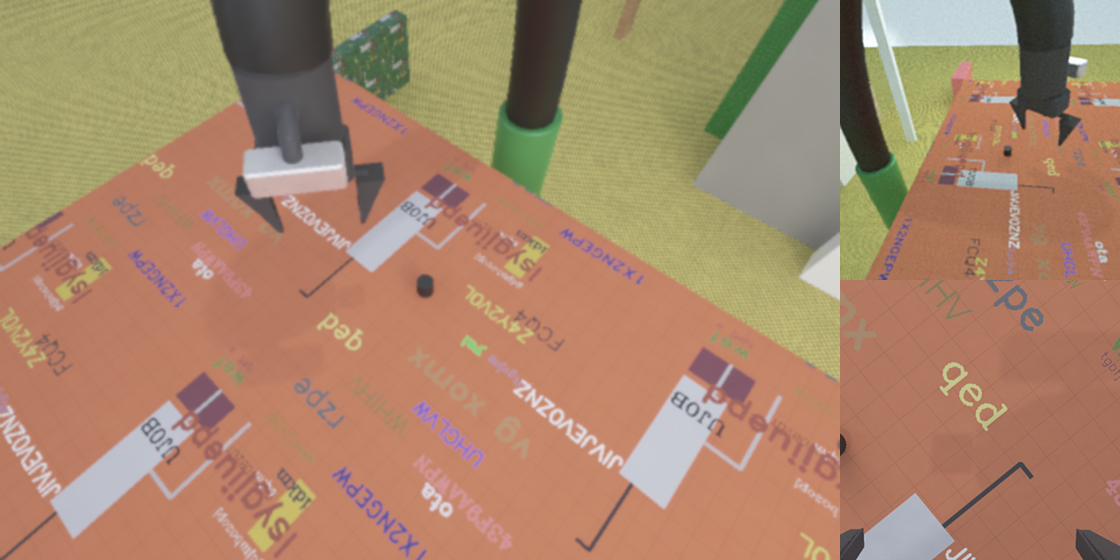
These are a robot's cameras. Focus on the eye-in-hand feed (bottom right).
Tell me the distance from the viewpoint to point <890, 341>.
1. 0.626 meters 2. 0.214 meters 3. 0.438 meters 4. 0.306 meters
2
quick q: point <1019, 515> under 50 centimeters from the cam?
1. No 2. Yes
2
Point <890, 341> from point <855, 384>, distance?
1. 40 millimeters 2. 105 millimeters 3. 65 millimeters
1
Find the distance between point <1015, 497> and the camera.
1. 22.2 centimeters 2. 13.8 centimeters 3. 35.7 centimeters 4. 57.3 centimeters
1
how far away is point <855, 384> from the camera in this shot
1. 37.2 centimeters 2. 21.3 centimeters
2
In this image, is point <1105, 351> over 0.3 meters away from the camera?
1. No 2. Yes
1
